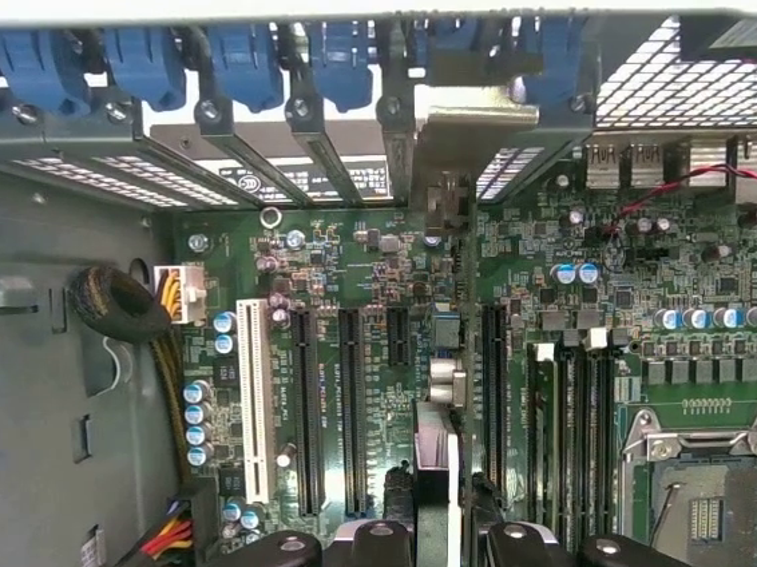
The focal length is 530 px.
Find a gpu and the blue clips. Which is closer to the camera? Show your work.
Gpu: pixel (438, 535), depth ≈ 12.9 cm
Blue clips: pixel (242, 60), depth ≈ 10.1 cm
Comparison: 10.1 < 12.9
Closer: blue clips
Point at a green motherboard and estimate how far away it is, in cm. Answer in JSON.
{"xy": [656, 254], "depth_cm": 21.5}
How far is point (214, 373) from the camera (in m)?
0.226
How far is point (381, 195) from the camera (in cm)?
21.1
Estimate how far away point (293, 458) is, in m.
0.230
